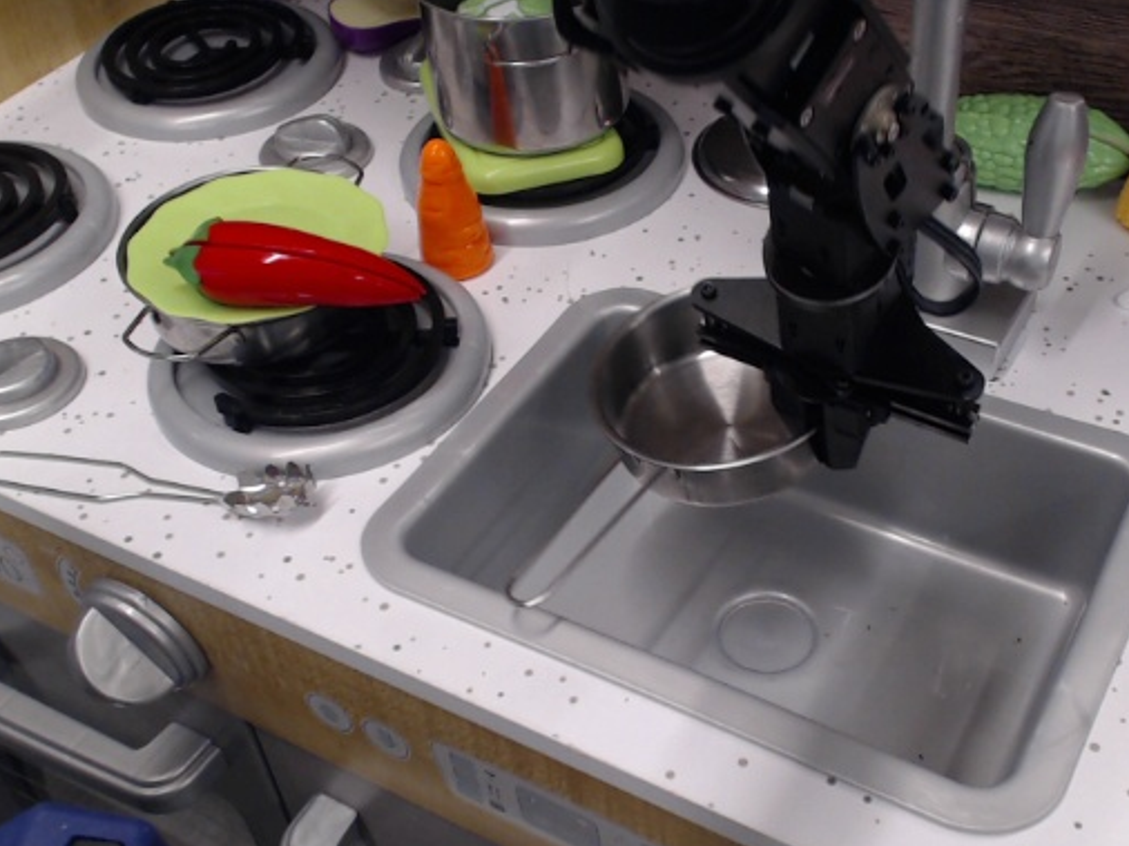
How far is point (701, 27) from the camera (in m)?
0.251
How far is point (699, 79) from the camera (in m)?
0.274
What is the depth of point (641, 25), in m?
0.261
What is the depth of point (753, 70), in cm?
27.0
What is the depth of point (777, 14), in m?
0.268
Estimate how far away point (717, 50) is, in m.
0.259
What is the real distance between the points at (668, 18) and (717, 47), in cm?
1.6
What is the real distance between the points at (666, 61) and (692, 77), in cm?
0.7
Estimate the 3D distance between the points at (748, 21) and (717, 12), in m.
0.013
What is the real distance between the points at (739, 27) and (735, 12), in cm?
0.4
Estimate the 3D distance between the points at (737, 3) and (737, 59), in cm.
1.2
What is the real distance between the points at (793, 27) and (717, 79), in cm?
1.8
